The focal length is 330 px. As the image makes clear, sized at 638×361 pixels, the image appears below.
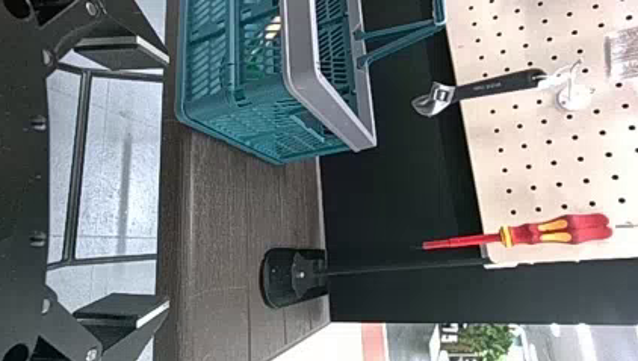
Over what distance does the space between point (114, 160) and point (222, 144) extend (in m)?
0.92

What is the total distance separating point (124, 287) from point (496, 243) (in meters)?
1.11

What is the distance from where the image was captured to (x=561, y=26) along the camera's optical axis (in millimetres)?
446

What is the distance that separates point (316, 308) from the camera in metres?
0.55

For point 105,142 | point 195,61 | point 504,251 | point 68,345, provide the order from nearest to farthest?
point 68,345 < point 195,61 < point 504,251 < point 105,142

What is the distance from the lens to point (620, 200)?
389 millimetres

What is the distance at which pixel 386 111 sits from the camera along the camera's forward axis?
0.57m

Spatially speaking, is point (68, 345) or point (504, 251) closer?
point (68, 345)

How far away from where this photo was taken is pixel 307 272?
502 mm

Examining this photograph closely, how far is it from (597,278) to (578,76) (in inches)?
10.50

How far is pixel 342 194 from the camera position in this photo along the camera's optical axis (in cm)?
58.6

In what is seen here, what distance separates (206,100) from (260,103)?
0.05 m

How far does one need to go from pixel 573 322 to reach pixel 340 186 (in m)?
0.38

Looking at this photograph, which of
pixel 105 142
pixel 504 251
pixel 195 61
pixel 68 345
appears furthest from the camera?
pixel 105 142

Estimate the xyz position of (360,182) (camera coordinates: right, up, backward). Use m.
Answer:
(0.072, -0.003, -0.572)

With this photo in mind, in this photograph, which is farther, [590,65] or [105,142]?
[105,142]

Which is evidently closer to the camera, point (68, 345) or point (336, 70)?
point (68, 345)

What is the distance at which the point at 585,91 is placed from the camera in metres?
0.41

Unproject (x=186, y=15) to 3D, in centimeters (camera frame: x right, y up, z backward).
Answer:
(-14.0, 17.5, -34.7)

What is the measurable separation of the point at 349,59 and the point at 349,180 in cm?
21.5

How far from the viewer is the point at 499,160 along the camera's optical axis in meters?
0.45

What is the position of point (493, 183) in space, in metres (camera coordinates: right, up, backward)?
(0.241, -0.004, -0.448)

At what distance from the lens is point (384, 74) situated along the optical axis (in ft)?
1.90
